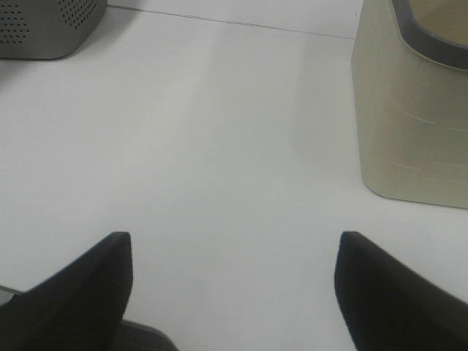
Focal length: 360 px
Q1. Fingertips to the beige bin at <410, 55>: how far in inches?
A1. Something like 7.7 inches.

